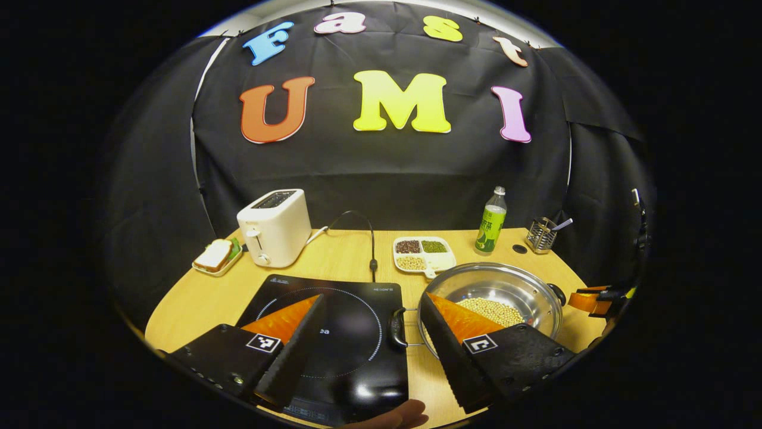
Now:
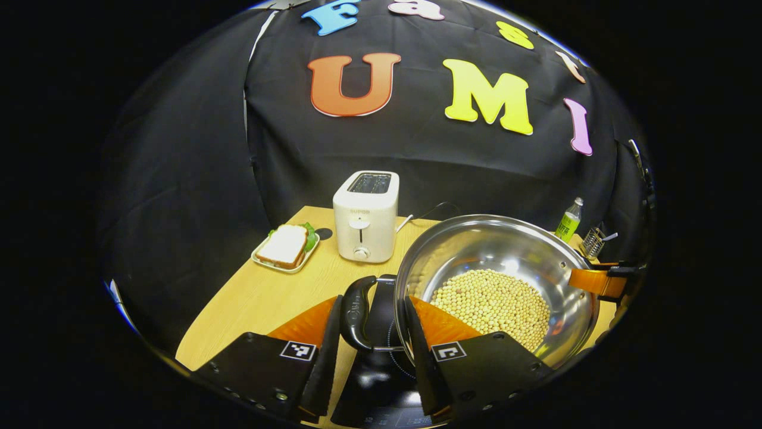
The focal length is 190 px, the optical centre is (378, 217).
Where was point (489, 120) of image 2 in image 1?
[399, 125]
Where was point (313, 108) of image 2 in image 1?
[243, 137]
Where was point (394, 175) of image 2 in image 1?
[299, 191]
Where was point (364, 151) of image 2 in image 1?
[285, 172]
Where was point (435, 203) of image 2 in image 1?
[354, 213]
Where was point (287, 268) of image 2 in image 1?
[213, 271]
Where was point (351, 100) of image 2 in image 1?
[272, 127]
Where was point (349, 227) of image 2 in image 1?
[247, 237]
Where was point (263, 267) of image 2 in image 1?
[199, 272]
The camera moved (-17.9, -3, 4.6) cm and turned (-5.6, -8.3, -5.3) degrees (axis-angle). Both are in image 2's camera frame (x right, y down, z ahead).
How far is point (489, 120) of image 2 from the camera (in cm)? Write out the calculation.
Same point in image 1: (399, 125)
Lens distortion: too large to triangulate
Depth by eye ≈ 47.0 cm
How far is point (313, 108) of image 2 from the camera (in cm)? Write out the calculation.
Same point in image 1: (243, 137)
Lens distortion: too large to triangulate
Depth by eye ≈ 50.4 cm
